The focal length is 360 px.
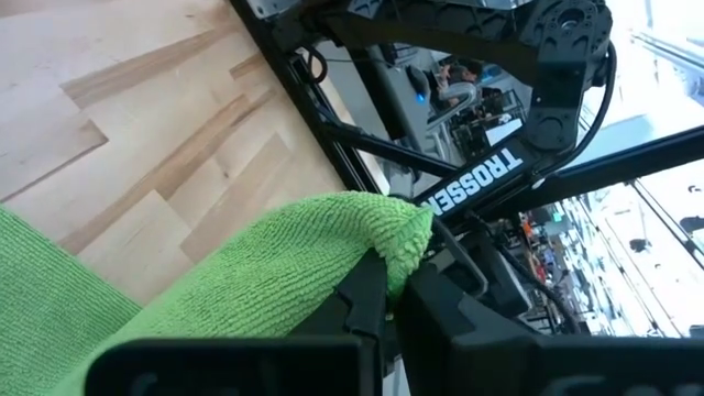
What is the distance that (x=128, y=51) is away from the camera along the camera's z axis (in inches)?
11.24

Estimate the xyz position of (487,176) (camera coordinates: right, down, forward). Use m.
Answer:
(0.118, -0.022, 0.316)

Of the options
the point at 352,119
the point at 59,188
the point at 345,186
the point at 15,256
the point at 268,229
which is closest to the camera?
the point at 268,229

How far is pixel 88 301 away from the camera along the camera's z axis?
20.7 centimetres

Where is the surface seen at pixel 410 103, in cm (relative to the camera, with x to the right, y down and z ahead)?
(14.3, -24.9, 91.2)

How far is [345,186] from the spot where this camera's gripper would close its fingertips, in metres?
0.465

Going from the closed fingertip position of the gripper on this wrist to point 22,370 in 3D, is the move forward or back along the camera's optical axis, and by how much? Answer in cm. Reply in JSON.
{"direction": "forward", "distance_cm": 6.4}

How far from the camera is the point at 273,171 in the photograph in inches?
16.27

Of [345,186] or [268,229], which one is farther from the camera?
[345,186]

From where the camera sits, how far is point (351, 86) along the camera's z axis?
0.743m

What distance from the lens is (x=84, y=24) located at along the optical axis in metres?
0.259

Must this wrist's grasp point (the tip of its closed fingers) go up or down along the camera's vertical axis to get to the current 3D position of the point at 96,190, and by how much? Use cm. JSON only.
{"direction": "up", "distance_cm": 2.6}

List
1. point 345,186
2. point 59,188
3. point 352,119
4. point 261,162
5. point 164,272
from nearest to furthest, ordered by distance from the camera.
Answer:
point 59,188
point 164,272
point 261,162
point 345,186
point 352,119

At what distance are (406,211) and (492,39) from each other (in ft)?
0.991

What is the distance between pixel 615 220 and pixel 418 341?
477.1 centimetres

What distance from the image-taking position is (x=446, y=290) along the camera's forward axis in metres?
0.075

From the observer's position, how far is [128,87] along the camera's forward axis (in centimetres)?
27.5

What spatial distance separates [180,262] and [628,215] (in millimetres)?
4688

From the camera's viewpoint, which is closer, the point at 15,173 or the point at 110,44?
the point at 15,173

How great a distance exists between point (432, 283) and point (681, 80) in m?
4.761

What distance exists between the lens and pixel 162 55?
31.6cm

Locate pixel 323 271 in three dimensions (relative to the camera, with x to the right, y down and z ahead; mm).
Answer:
(-9, 21, 106)

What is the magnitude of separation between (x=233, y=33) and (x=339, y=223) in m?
0.405

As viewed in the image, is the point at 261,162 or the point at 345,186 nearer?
the point at 261,162

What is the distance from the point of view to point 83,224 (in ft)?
0.712

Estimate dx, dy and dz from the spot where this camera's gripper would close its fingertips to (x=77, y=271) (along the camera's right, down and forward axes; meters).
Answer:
(-0.173, 0.022, 0.097)

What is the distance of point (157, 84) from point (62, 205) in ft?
0.453
